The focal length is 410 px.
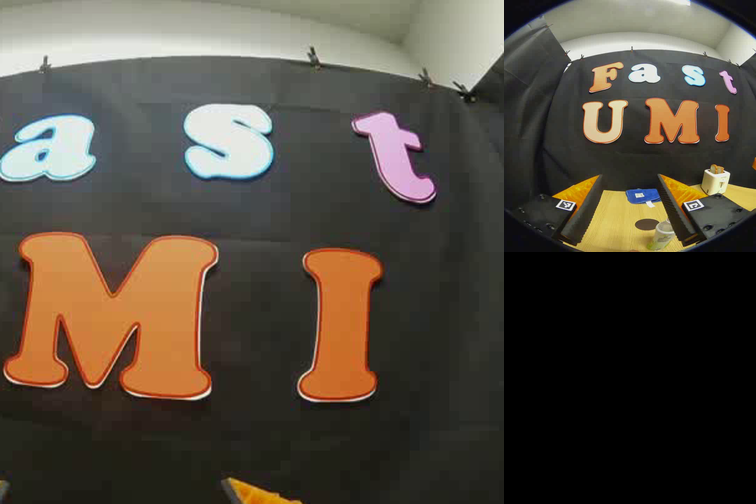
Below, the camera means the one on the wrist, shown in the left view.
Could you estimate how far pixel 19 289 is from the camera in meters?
0.594

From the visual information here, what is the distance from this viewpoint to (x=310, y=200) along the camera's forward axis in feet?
2.557

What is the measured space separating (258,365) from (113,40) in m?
1.403

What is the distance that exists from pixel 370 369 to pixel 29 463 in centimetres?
60.4

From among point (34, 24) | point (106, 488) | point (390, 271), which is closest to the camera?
point (106, 488)

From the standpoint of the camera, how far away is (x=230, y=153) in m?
0.837

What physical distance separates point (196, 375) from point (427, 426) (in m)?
0.438

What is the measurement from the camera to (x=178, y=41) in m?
1.307

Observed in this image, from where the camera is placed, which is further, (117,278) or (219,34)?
(219,34)

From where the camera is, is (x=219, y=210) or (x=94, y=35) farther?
(x=94, y=35)

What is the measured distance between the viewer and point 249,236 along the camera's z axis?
0.713 m

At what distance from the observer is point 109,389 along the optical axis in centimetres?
56.0

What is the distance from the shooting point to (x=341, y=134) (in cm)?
91.6

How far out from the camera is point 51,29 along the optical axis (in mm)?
1196

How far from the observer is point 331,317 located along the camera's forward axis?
0.647 metres

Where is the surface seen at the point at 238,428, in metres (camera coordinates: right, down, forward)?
(-0.005, 0.308, 0.567)

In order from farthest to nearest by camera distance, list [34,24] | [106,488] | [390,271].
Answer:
1. [34,24]
2. [390,271]
3. [106,488]

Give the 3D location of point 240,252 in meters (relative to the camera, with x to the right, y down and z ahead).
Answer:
(-0.020, 0.001, 0.690)

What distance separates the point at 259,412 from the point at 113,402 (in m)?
0.236

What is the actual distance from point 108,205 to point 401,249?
1.887 feet

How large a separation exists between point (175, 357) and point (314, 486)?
343 millimetres

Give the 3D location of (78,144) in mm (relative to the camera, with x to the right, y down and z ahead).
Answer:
(-364, -286, 800)
